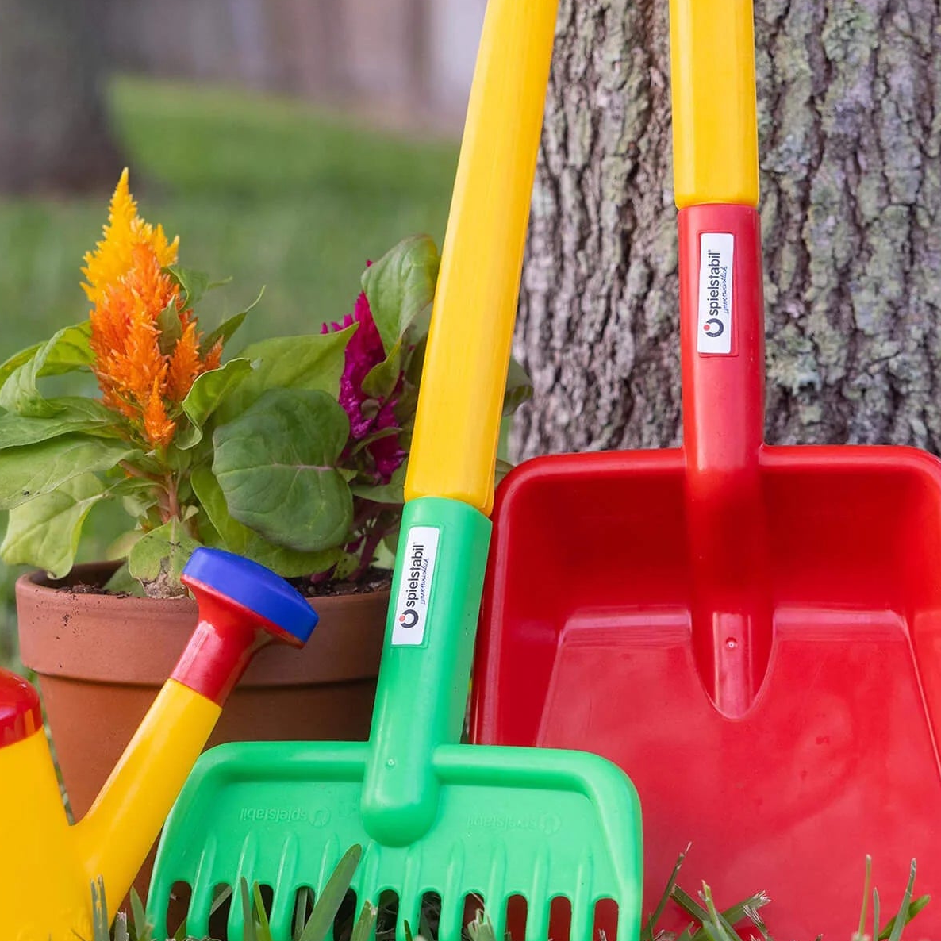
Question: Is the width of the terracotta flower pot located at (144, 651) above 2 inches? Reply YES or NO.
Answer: YES

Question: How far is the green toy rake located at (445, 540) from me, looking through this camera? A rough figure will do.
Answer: Around 98 centimeters.

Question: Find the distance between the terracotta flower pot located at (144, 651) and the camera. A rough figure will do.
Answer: It's 99 centimeters away.

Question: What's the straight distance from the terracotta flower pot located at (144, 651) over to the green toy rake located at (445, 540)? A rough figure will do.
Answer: It comes to 13 centimeters.

